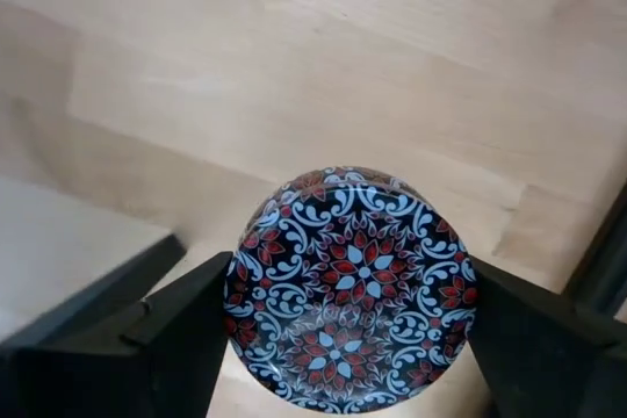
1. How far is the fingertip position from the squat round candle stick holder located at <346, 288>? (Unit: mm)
25 mm
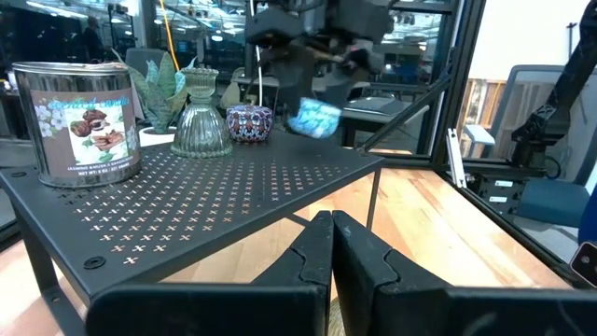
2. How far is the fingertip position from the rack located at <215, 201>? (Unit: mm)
148 mm
